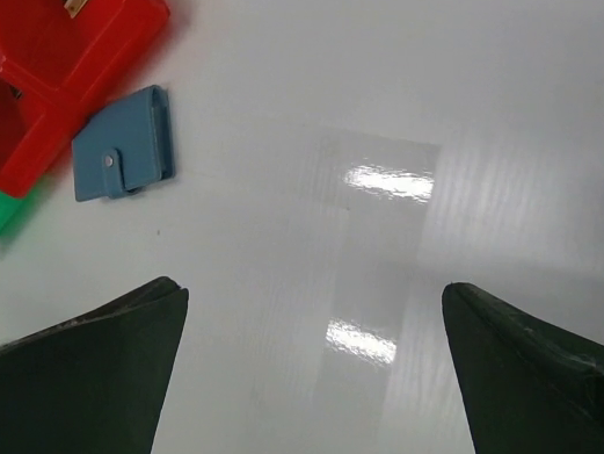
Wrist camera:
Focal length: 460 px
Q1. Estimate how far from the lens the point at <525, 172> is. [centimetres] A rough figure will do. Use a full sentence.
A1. The camera sees the point at <525, 172> at a depth of 24cm.

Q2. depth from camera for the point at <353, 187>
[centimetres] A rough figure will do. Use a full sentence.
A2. From where the picture was taken, the point at <353, 187> is about 29cm away.

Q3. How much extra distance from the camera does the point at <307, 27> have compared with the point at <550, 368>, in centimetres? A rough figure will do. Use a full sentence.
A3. From the camera, the point at <307, 27> is more distant than the point at <550, 368> by 23cm.

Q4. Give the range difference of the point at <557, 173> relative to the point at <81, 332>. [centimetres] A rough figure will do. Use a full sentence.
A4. The extra depth of the point at <557, 173> over the point at <81, 332> is 13cm.

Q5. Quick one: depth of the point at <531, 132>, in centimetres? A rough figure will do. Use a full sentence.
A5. The point at <531, 132> lies at roughly 23cm from the camera.

